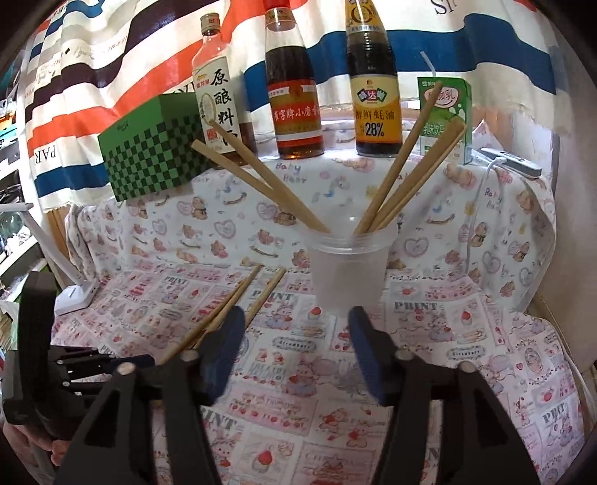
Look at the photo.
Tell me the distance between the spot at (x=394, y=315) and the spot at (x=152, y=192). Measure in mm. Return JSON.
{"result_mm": 363}

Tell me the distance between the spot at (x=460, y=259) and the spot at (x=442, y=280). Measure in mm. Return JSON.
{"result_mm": 44}

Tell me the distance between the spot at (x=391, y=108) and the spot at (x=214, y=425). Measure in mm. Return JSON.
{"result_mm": 353}

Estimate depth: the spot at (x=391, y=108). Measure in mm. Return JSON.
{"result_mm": 199}

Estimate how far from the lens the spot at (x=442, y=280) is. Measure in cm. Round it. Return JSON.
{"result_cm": 26}

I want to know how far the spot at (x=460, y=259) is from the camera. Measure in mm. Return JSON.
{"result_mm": 256}

